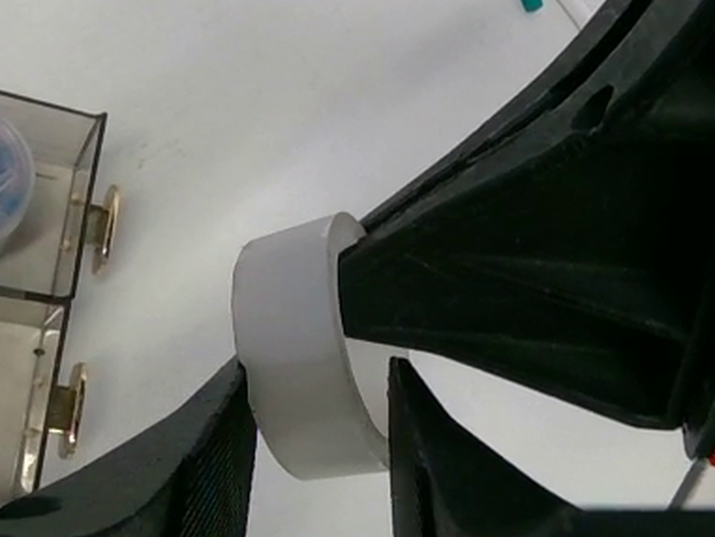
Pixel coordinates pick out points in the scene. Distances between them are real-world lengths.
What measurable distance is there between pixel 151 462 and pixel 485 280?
0.08 meters

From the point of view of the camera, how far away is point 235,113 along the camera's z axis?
0.40 metres

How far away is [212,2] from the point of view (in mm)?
406

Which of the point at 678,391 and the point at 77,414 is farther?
the point at 77,414

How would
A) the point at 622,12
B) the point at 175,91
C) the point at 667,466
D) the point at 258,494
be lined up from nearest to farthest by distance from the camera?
the point at 258,494, the point at 622,12, the point at 175,91, the point at 667,466

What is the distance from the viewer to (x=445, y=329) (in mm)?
157

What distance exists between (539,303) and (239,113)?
11.33 inches

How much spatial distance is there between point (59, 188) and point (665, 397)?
0.29 metres

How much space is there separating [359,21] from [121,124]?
168 millimetres

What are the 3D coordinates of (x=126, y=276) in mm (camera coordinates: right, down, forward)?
(-111, 4, 353)

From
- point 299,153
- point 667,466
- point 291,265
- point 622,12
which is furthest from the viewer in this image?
point 667,466

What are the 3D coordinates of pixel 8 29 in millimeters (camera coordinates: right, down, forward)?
(-167, -115, 349)

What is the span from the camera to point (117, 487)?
0.259ft

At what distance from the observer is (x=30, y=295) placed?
0.28 meters

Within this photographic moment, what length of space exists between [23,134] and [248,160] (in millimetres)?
121

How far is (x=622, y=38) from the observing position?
0.12 meters

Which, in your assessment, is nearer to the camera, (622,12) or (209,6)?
(622,12)

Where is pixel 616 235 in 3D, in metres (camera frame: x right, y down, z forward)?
(0.046, -0.006, 0.131)

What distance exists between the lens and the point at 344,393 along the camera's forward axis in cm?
11.9

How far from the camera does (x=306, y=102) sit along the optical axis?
423 mm

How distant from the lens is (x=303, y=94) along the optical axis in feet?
1.39

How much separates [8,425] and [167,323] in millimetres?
84

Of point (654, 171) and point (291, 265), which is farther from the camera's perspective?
point (291, 265)
